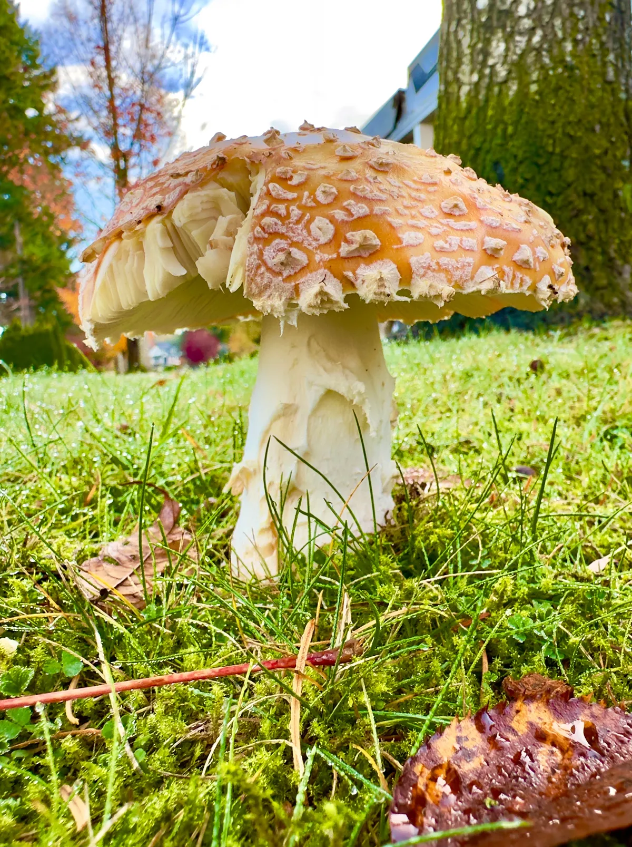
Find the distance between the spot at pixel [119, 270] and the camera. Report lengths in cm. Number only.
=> 21.0
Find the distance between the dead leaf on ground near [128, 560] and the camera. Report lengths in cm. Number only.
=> 24.0
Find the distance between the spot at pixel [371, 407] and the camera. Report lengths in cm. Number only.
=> 24.3
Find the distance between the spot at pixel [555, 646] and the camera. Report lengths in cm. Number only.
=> 18.8
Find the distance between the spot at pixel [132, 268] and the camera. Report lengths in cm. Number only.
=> 20.7
